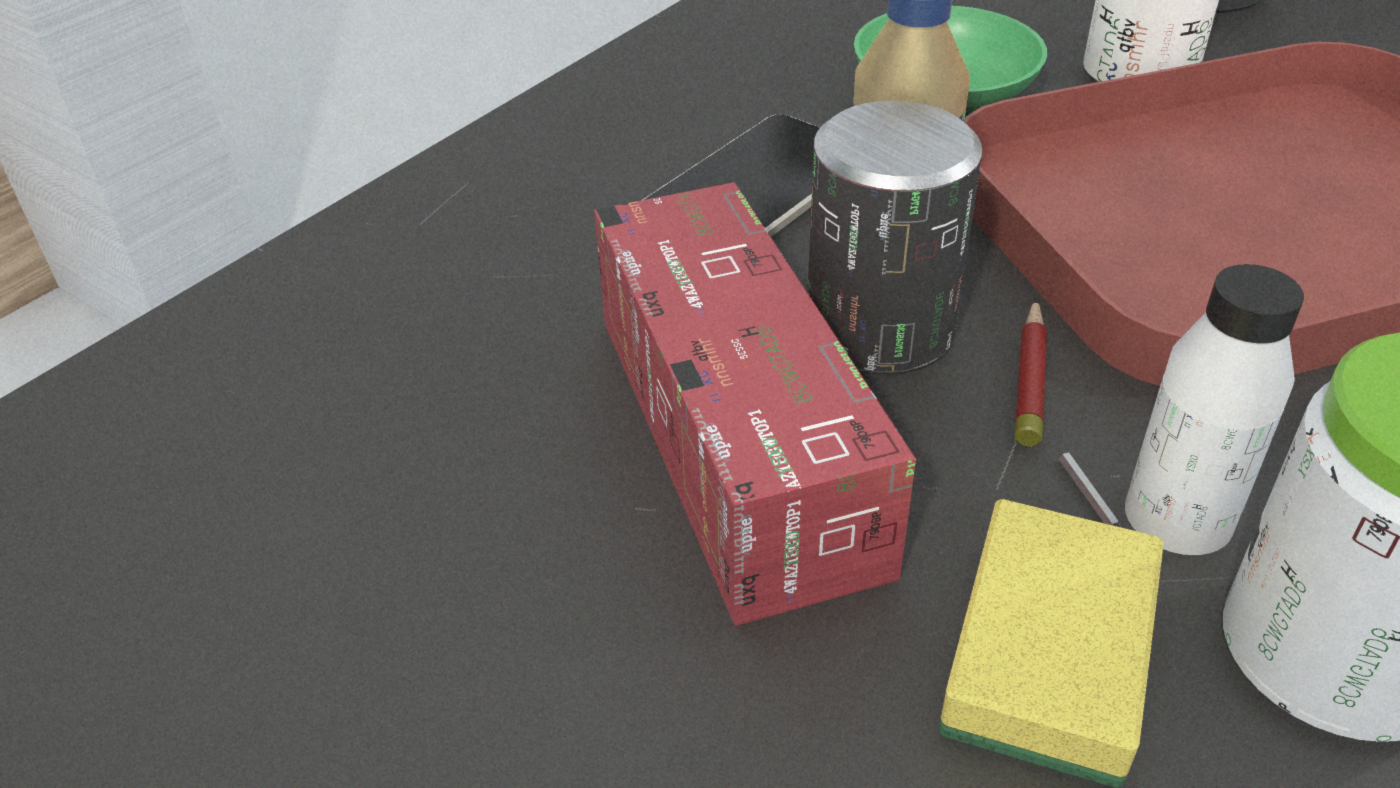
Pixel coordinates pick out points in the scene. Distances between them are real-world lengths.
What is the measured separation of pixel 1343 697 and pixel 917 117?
292mm

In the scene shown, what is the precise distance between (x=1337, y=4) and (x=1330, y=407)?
2.050 ft

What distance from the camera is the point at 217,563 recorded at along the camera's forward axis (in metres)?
0.505

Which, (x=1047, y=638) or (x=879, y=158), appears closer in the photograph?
(x=1047, y=638)

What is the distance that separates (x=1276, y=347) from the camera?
434 mm

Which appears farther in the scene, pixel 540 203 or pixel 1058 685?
pixel 540 203

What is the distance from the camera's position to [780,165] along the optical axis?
2.338 ft

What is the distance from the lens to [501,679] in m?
0.459

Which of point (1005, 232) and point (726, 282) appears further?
point (1005, 232)

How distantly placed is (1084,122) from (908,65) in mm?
223

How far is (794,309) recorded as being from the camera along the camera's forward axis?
509 millimetres

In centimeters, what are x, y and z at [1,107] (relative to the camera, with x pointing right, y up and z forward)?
(-109.1, 44.8, 189.1)

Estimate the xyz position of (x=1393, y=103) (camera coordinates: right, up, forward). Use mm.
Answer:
(435, 182, 760)

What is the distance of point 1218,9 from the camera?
2.828 feet

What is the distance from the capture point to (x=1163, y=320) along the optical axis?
605 mm

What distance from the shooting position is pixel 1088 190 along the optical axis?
694 mm

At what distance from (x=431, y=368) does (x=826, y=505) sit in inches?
9.45

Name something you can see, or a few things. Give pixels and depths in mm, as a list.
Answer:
- sponge (1056, 643): 432 mm
- tray (1204, 196): 687 mm
